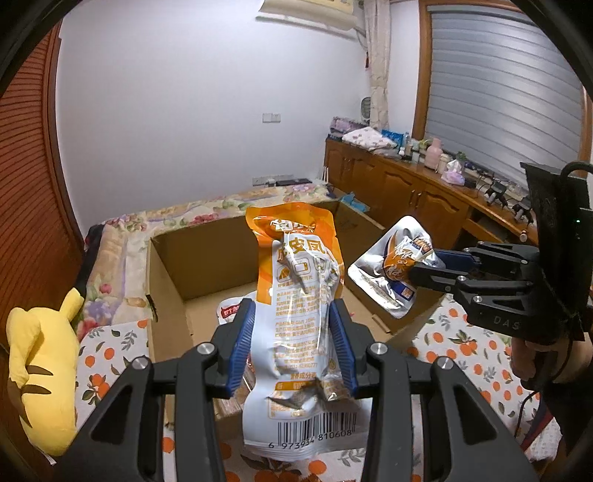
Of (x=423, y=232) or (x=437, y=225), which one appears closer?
(x=423, y=232)

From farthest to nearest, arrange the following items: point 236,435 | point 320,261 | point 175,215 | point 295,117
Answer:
point 295,117, point 175,215, point 236,435, point 320,261

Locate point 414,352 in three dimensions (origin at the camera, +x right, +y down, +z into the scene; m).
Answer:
(0.177, 0.156, 0.276)

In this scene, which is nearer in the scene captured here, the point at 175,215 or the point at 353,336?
the point at 353,336

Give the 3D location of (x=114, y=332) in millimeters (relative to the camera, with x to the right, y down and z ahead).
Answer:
(-282, 134, 255)

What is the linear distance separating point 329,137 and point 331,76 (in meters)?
0.654

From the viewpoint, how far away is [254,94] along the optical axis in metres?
1.592

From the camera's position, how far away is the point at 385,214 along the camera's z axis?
1.684 m

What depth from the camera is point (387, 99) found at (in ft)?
5.504

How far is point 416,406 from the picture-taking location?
0.662 ft

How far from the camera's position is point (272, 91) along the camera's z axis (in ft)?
5.376

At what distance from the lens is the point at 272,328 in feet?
0.368

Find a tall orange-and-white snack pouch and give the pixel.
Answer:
(297, 297)

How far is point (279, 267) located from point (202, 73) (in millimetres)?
1936

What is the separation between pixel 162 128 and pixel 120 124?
380 millimetres

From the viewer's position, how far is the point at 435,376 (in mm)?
60

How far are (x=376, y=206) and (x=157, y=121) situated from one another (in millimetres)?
1909

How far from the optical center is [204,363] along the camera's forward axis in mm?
68
